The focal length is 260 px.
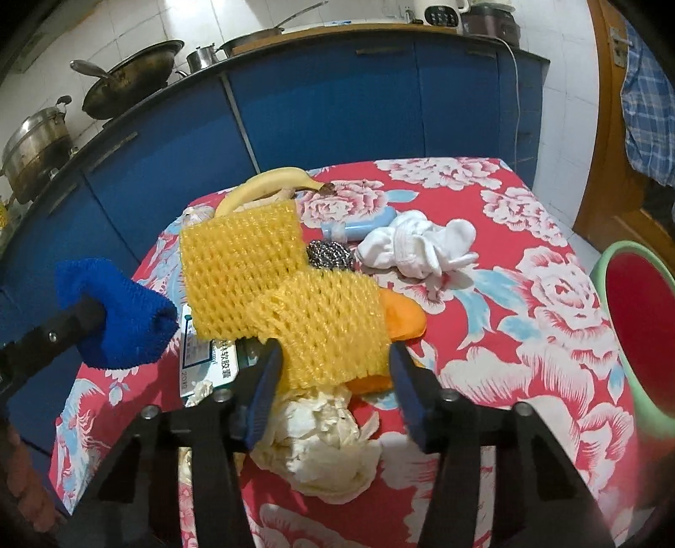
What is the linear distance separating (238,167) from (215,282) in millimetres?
482

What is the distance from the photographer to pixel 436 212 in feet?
0.807

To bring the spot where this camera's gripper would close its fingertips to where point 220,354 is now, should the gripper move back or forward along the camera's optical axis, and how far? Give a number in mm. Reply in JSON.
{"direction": "forward", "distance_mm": 28}

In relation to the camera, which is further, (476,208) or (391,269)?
(476,208)

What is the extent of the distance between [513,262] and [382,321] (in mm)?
140

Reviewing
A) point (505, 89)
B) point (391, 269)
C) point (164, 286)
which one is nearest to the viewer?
point (391, 269)

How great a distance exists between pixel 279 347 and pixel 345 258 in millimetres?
83

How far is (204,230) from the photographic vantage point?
0.133 metres

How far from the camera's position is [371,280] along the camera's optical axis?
5.47 inches

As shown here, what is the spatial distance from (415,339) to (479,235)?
0.409ft

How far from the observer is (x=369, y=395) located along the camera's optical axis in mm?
140

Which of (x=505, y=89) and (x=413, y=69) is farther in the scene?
(x=505, y=89)

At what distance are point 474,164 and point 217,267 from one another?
1.178 ft

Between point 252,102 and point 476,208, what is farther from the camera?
point 252,102

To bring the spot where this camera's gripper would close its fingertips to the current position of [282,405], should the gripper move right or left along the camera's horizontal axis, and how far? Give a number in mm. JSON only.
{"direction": "left", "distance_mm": 25}

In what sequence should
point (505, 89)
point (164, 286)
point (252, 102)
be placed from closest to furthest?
point (164, 286)
point (252, 102)
point (505, 89)

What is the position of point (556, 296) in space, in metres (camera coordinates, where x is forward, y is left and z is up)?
(0.147, -0.172, -0.013)

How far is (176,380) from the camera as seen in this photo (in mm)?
171

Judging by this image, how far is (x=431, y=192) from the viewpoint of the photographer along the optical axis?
0.900 ft

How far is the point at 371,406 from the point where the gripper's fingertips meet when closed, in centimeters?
4.2

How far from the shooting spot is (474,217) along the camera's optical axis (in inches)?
9.05

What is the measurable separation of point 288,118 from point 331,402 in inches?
22.23

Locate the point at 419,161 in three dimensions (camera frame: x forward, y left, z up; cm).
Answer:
(34.0, -12.5, 17.4)

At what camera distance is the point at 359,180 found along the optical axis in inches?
12.88

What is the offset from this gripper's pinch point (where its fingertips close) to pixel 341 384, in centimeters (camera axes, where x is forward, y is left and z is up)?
(-1.2, -0.2, -1.4)

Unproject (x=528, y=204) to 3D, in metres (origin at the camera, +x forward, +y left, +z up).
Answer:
(0.228, -0.222, 0.086)

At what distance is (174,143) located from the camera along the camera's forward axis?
1.358 ft
